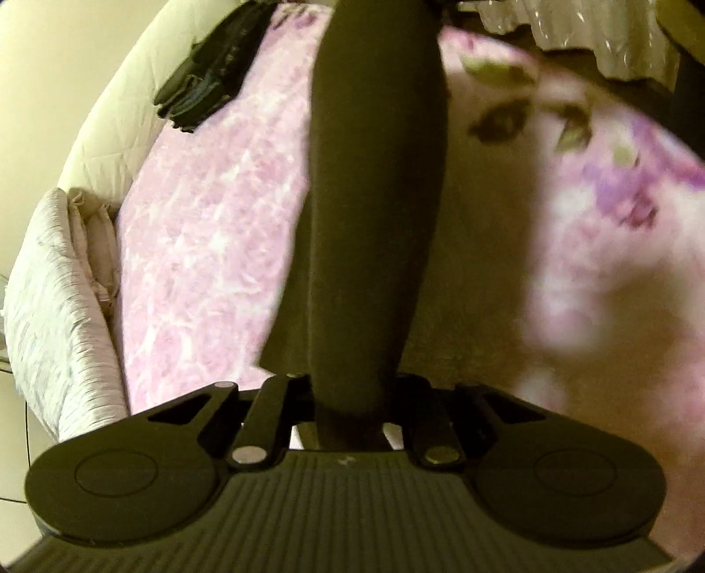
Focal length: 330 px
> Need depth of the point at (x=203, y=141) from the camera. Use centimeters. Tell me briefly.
That's 57 centimetres.
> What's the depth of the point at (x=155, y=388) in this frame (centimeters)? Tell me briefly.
The point at (x=155, y=388) sits about 47 centimetres away.
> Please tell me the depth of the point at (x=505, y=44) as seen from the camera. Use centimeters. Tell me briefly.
22 centimetres or so.
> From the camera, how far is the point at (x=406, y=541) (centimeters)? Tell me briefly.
Depth: 4 centimetres.
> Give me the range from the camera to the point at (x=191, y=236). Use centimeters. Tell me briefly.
Roughly 49 centimetres from the viewpoint.
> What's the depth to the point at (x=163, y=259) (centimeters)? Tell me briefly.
55 centimetres, roughly.
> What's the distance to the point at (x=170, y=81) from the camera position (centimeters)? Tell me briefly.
Approximately 52 centimetres.
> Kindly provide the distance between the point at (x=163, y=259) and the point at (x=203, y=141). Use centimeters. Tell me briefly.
About 25 centimetres.
